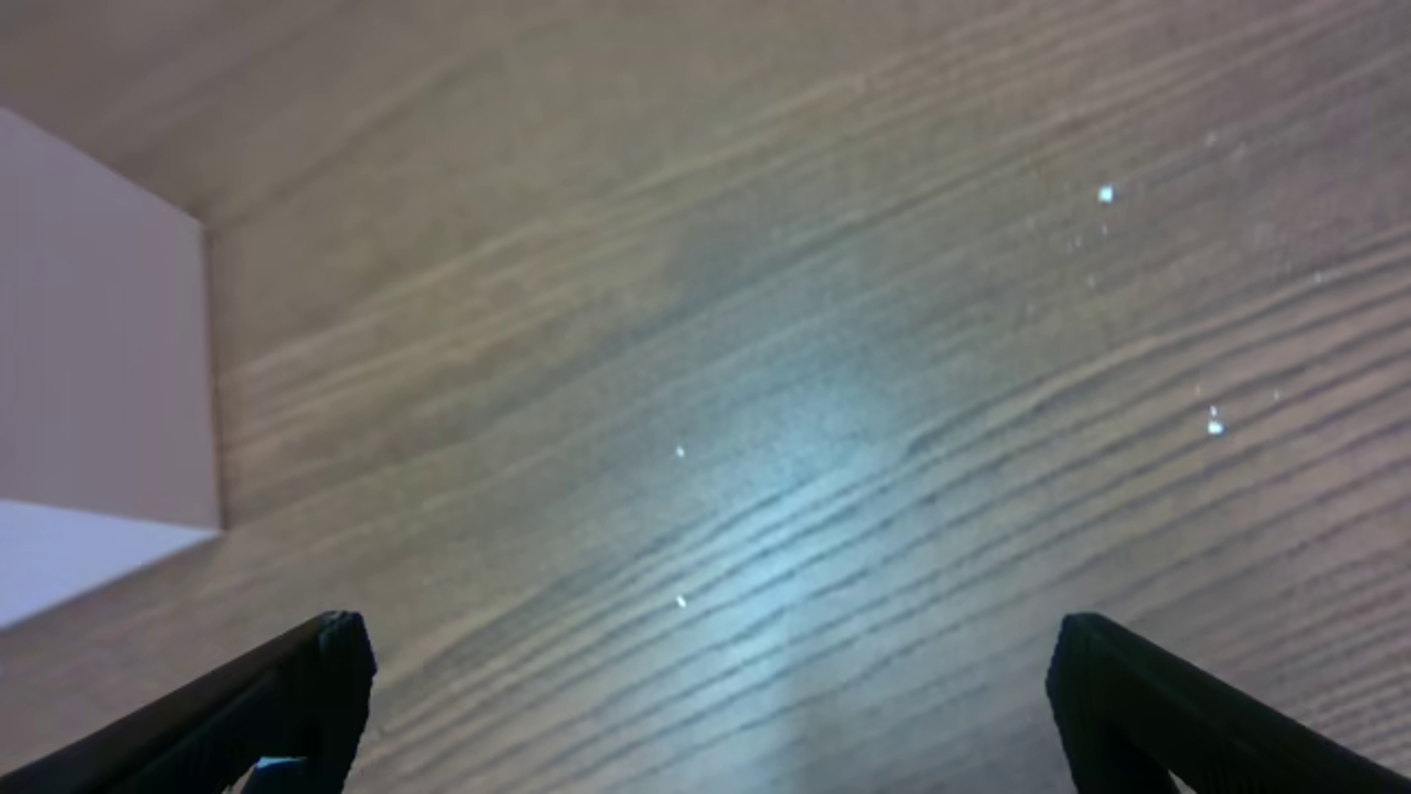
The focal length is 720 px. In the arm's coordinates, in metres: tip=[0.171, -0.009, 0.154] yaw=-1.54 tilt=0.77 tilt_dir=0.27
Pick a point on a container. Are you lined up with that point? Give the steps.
Container: at (100, 398)
Spot straight below the gripper: (805, 638)
Offset right in the image ≈ -0.282 m
Offset up in the image ≈ 0.091 m
Image right, in the arm's axes = (cos(yaw), sin(yaw)) = (cos(-1.54), sin(-1.54)) = (0.031, -1.000)
Image up, in the arm's axes = (-sin(yaw), cos(yaw)) = (1.000, 0.031)
Move = offset right × image right + offset up × image up = -0.282 × (0.031, -1.000) + 0.091 × (1.000, 0.031) = (0.082, 0.285) m
Target = tip + move = (0.171, -0.009) + (0.082, 0.285) = (0.253, 0.276) m
Distance to move = √(0.082² + 0.285²) = 0.297 m
Lined up (within 0.02 m)? 0.297 ≥ 0.02, so no
